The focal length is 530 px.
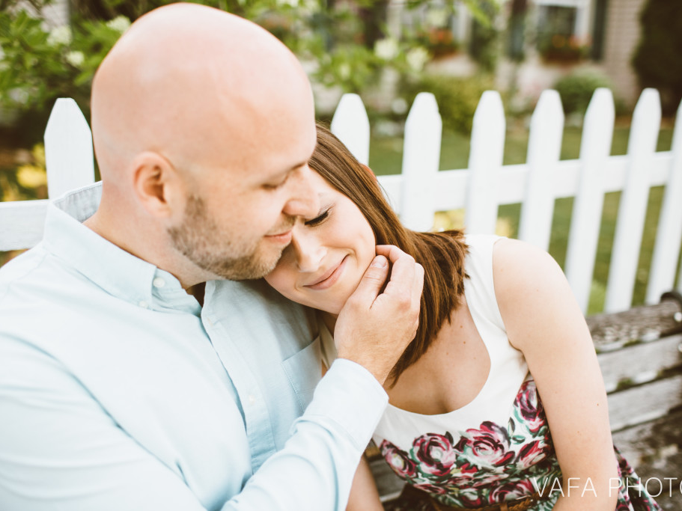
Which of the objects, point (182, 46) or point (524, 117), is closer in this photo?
point (182, 46)

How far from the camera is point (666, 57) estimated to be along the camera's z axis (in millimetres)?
11294

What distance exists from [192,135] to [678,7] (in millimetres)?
13288

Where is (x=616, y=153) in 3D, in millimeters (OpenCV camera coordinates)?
(4256, -1573, 8309)

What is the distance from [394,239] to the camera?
1.62m

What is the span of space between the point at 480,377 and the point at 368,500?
56 cm

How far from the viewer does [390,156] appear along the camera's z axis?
792cm

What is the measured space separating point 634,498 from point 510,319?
2.78 feet

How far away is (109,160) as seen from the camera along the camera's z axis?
3.72 ft

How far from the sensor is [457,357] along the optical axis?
1658mm

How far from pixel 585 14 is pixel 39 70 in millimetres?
13859

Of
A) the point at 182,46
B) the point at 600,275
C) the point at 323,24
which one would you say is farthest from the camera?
the point at 600,275

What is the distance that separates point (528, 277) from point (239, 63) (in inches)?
39.0

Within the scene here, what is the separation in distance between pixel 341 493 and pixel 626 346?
1830mm

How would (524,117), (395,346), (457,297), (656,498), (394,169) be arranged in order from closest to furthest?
(395,346) < (457,297) < (656,498) < (394,169) < (524,117)

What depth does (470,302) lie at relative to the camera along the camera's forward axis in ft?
5.36

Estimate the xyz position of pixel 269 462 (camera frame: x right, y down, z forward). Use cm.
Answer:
(-16, 46, 118)

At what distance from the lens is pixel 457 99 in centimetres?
1022

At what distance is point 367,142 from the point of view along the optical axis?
91.5 inches

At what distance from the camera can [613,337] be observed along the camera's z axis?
2.41 metres

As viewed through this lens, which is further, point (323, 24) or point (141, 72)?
point (323, 24)

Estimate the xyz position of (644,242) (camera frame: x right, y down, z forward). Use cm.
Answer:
(328, -15, 581)

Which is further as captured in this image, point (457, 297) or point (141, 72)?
point (457, 297)
